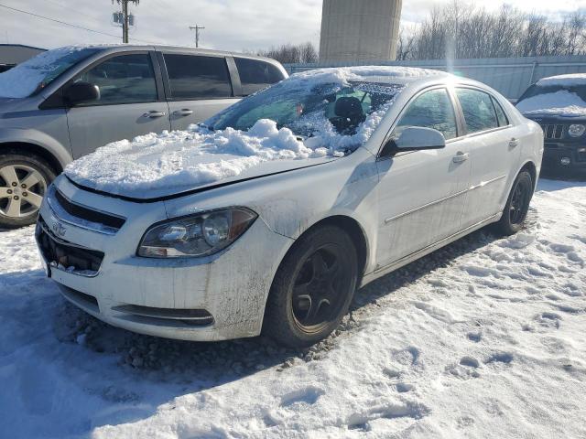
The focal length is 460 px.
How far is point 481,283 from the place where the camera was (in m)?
3.58

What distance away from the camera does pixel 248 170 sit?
245 cm

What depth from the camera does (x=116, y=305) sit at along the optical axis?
2211mm

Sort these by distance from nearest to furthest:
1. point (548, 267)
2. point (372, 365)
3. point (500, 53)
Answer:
1. point (372, 365)
2. point (548, 267)
3. point (500, 53)

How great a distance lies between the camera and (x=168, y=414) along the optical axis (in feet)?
6.91

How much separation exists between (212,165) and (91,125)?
2.91m

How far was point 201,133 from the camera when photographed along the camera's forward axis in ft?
11.3

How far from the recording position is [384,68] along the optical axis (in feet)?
12.5

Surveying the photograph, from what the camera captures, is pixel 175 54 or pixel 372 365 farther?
pixel 175 54

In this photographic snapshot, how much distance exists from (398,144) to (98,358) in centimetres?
215

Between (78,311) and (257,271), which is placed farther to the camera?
(78,311)

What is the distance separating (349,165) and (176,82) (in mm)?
3471

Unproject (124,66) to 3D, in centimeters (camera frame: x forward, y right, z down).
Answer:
(502, -183, -167)

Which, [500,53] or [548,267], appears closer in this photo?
[548,267]

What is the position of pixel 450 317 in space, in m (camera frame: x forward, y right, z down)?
(3.03, 1.04, 0.65)

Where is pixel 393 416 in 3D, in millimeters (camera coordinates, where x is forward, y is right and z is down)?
(2146, 468, 920)

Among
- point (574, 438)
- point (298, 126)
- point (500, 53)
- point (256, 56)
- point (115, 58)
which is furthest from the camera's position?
point (500, 53)

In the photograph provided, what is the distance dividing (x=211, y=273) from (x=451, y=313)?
1780mm

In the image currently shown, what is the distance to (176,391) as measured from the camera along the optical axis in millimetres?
2273

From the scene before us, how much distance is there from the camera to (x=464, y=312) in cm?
312

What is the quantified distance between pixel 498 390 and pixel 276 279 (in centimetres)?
125

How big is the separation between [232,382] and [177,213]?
927 millimetres

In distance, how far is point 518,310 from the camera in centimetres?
315
